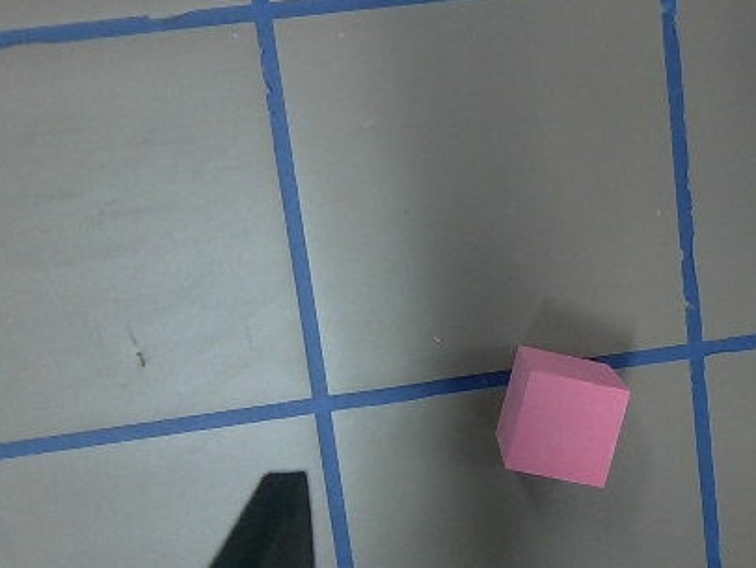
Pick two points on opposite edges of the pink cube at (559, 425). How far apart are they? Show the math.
True size ≈ 7.1 cm
Edge pixels: (547, 476), (576, 358)
Size in pixels = √((576 - 547)² + (476 - 358)²) = 122 px
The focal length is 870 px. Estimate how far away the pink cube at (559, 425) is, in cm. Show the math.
Distance from the camera = focal length × true size / size in pixels = 870 × 7.1 / 122 = 50.6 cm
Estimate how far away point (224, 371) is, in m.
0.524
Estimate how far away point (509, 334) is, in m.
0.538
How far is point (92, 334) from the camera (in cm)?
51.2
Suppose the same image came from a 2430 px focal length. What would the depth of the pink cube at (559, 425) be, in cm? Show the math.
Distance from the camera = focal length × true size / size in pixels = 2430 × 7.1 / 122 = 141.4 cm
